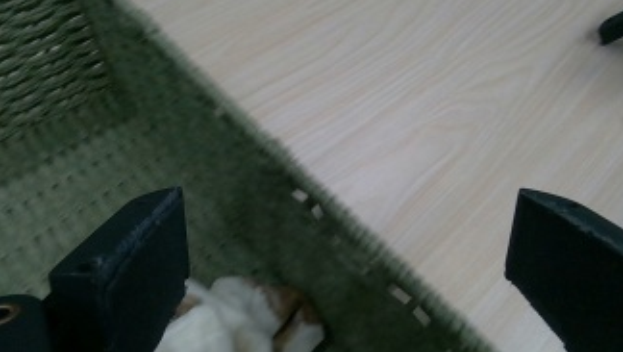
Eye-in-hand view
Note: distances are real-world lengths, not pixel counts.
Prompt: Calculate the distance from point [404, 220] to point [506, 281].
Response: About 7.3 cm.

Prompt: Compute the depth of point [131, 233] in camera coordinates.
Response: About 7.2 cm.

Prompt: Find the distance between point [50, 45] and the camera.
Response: About 26.5 cm.

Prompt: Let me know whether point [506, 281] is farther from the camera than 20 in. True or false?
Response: False.

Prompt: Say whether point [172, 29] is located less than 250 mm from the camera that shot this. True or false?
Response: False.

